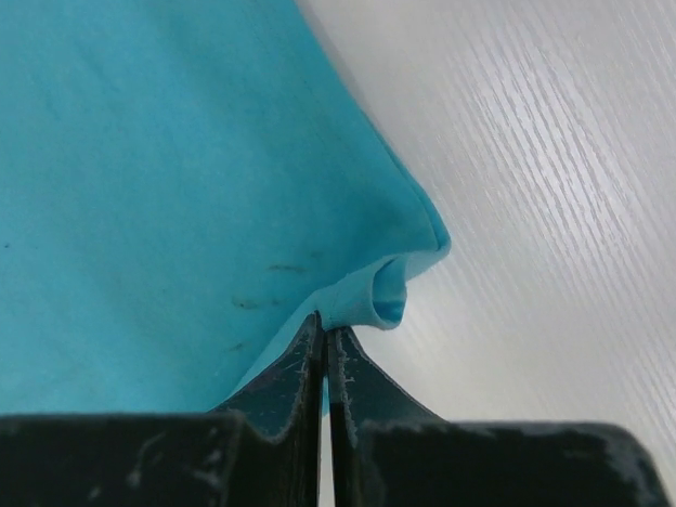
Of pixel (226,343) and pixel (456,209), is the latter farther from the camera? (yes/no)
No.
Tell me if pixel (488,42) is beyond 9 cm from the camera. (yes/no)
Yes.
What is the depth value of pixel (287,199)?
19.0 cm.
What is the depth value of pixel (328,111)?
17.7 cm.
Depth of pixel (259,143) from the viewer?
18.5 cm.
From the camera, how far is pixel (596,236)?
17.6 cm.
How far apart are pixel (287,199) and pixel (226,343) in real space, point to point?
7.5 cm.
